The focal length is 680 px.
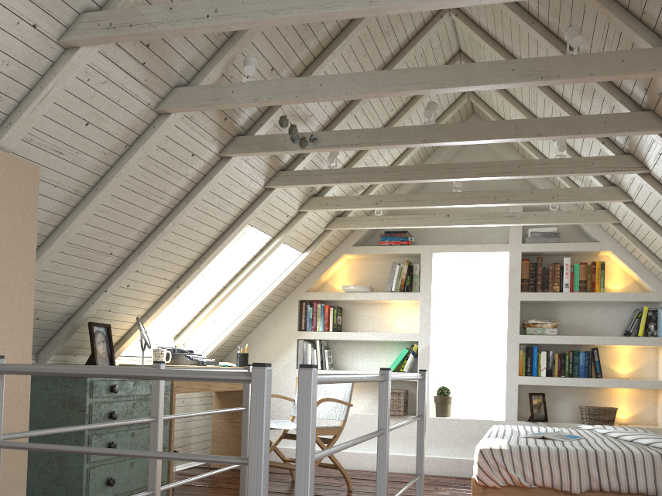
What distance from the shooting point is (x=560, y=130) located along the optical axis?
309 centimetres

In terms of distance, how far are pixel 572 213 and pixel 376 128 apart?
2.05m

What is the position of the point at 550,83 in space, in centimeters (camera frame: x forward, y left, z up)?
(257, -80, 59)

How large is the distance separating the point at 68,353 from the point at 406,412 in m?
2.69

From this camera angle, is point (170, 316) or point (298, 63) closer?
point (298, 63)

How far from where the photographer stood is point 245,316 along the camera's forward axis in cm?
537

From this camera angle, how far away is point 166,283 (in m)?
4.17

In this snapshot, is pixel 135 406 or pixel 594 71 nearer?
pixel 594 71

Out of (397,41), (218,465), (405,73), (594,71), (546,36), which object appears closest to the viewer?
(594,71)

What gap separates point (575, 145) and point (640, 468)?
197cm

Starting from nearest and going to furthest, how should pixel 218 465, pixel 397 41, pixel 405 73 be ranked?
pixel 405 73 < pixel 397 41 < pixel 218 465

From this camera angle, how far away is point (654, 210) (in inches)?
154

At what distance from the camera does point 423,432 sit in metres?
2.78

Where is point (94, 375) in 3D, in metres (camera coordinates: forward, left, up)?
(1.45, 0.51, -0.27)

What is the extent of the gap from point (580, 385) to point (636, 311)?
69cm

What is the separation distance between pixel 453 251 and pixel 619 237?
124 cm

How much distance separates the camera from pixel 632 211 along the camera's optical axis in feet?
13.5

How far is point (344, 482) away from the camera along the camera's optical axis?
15.4 feet

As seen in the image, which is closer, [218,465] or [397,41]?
[397,41]

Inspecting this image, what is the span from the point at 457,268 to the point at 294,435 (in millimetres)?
2084

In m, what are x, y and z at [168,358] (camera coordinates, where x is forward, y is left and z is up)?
(4.45, 1.07, -0.72)

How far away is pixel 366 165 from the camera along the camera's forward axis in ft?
16.2

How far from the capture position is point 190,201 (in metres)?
3.62
